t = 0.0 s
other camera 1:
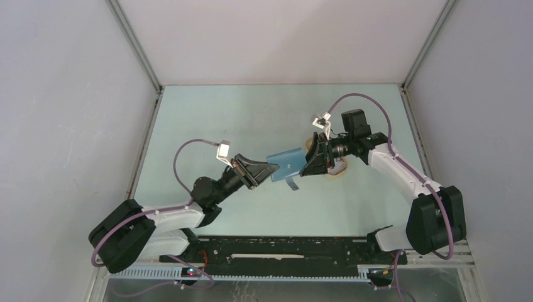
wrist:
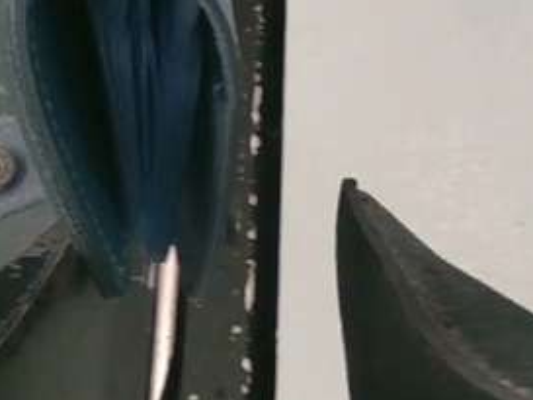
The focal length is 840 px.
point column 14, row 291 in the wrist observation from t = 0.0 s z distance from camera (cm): 9.7
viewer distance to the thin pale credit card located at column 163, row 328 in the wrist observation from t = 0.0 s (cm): 43.2
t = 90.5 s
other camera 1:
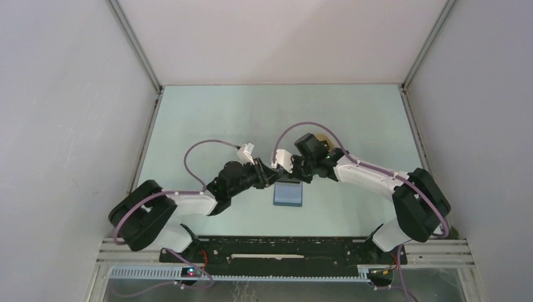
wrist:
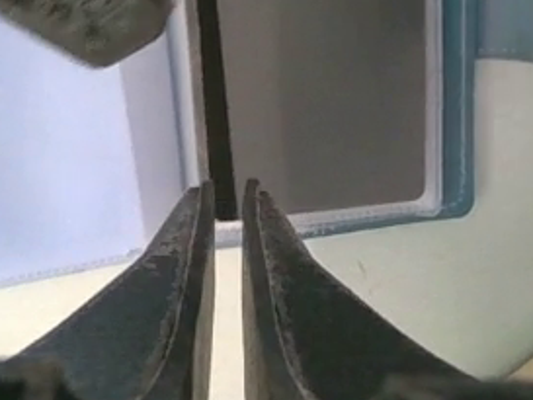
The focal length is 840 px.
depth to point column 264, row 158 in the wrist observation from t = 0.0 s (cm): 43.2
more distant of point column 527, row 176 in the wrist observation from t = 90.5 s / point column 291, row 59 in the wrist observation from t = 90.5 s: point column 527, row 176 in the wrist observation from t = 90.5 s
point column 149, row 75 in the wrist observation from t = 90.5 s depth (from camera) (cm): 19.2
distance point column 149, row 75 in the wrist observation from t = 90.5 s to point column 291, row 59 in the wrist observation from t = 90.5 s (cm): 3.3
